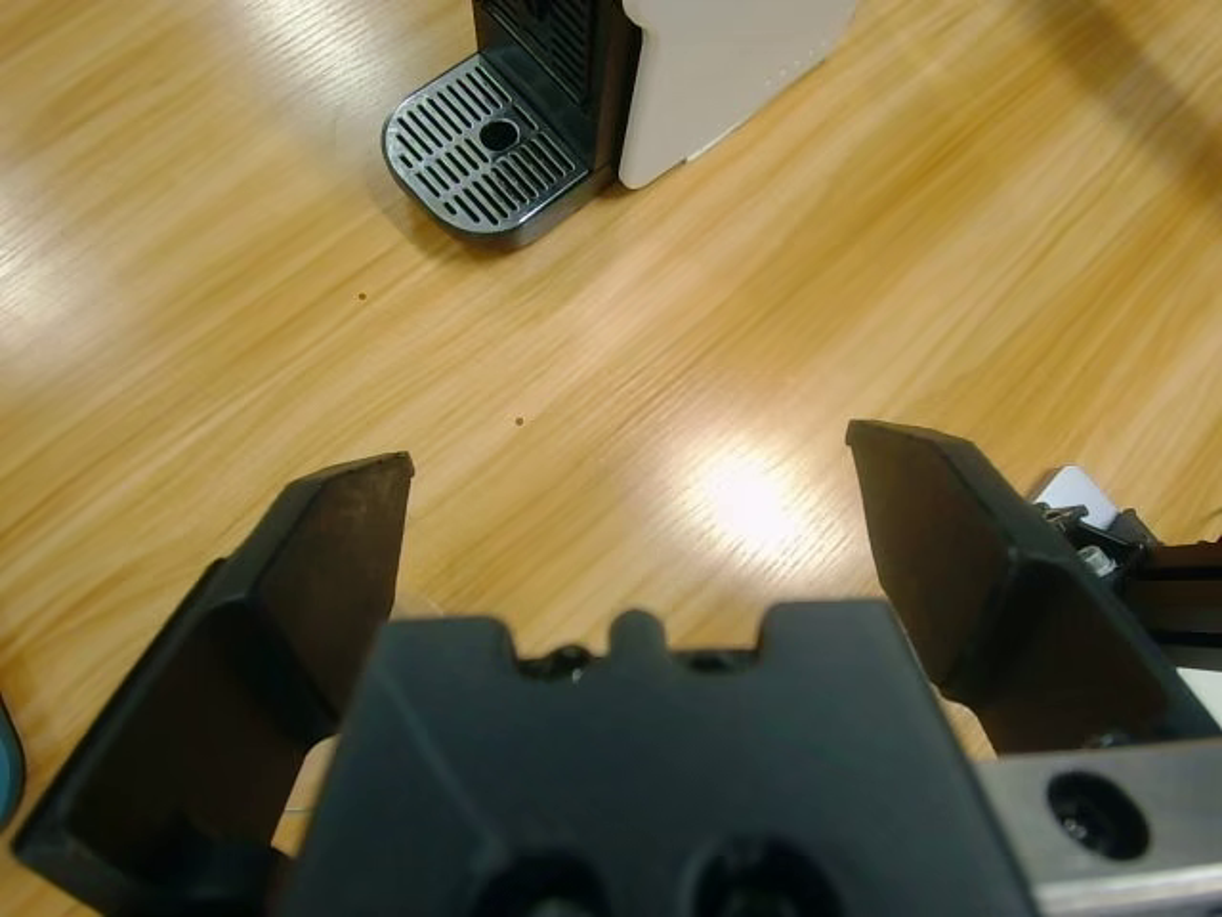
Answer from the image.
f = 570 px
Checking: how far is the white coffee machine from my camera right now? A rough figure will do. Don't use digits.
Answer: Twenty-six centimetres
